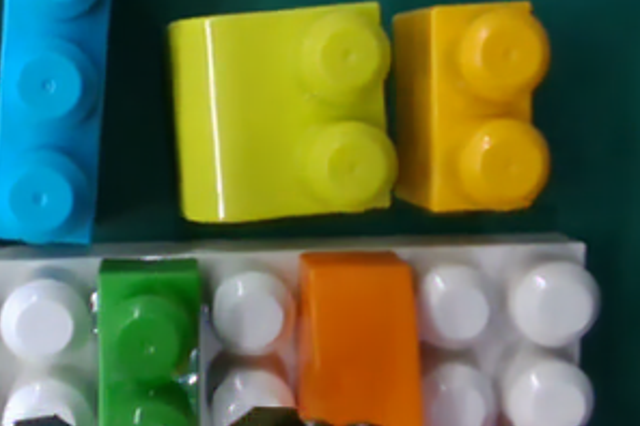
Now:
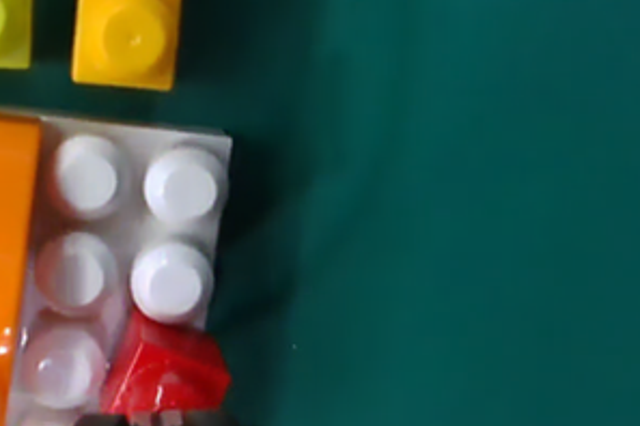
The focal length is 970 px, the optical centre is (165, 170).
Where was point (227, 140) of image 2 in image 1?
[579, 246]
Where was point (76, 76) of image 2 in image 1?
[436, 205]
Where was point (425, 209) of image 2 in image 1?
out of view
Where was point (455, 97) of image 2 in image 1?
out of view
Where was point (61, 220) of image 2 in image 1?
[436, 354]
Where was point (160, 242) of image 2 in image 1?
[532, 361]
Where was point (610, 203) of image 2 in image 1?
out of view
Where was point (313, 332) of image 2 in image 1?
out of view
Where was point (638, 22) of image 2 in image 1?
out of view
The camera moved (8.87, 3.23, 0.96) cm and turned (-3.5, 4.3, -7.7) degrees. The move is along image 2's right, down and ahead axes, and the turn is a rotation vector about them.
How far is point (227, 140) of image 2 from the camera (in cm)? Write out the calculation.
Match in image 1: (579, 246)
Lens distortion: small
Without the rotation = (579, 246) rotated by (3.5, -4.3, 7.7) degrees = (485, 234)
Shift in x = 485 − 227 = 258 px
Pixels from centre = 485 − 165 = 320 px
Depth = (focal length × move right − pixels from centre × move ahead) ÷ shift = (970 × 8.87 − 320 × 0.96) ÷ 258 = (8603.9 − 307.2) ÷ 258 = 8296.7 ÷ 258 = 32.2 cm
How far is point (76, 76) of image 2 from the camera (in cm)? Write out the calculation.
Match in image 1: (436, 205)
Lens distortion: small
Without the rotation = (436, 205) rotated by (3.5, -4.3, 7.7) degrees = (356, 176)
Shift in x = 356 − 76 = 280 px
Pixels from centre = 356 − 165 = 191 px
Depth = (focal length × move right − pixels from centre × move ahead) ÷ shift = (970 × 8.87 − 191 × 0.96) ÷ 280 = (8603.9 − 183.36) ÷ 280 = 8420.54 ÷ 280 = 30.1 cm
